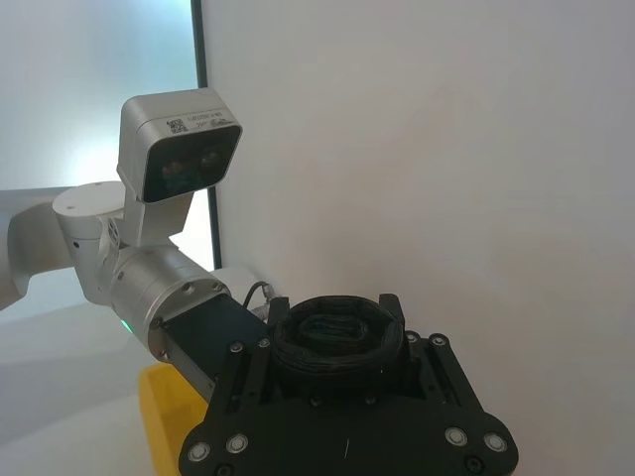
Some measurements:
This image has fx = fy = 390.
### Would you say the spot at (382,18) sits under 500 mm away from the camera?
Yes.

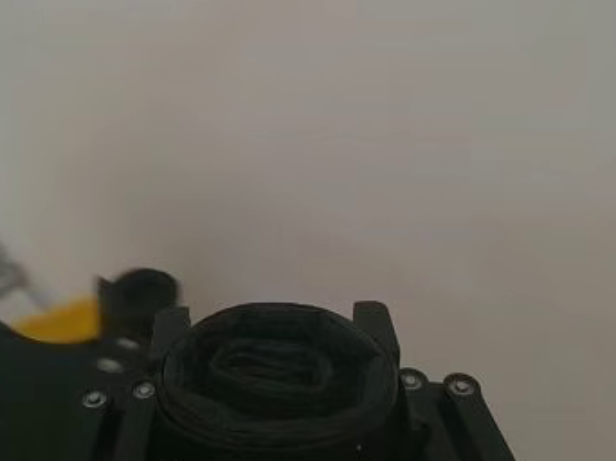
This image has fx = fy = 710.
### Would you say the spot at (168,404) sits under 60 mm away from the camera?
No.

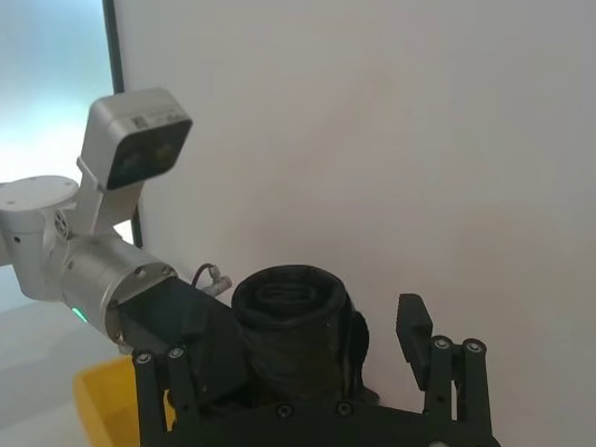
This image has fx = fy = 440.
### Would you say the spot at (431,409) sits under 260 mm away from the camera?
Yes.

